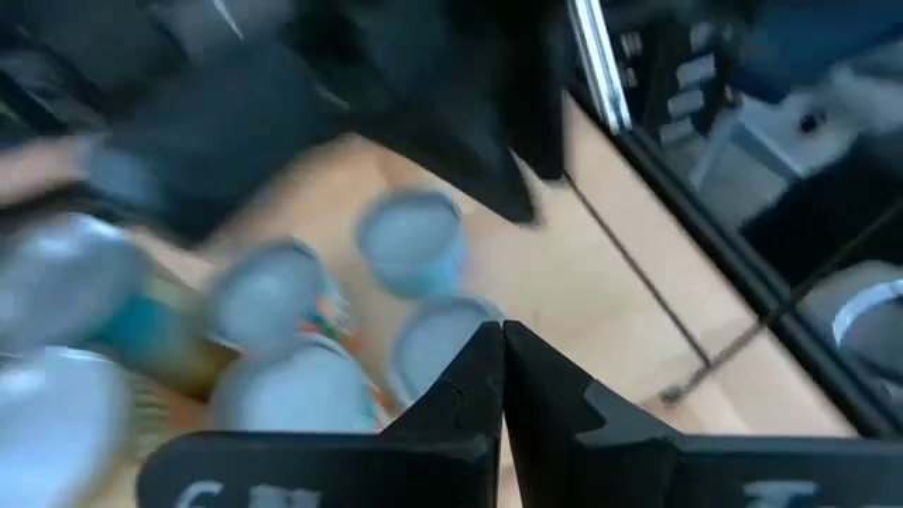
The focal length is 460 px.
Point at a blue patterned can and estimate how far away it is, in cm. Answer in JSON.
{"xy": [412, 246], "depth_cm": 26.1}
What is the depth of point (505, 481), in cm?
25.8
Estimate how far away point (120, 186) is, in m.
0.063
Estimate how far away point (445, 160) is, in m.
0.132
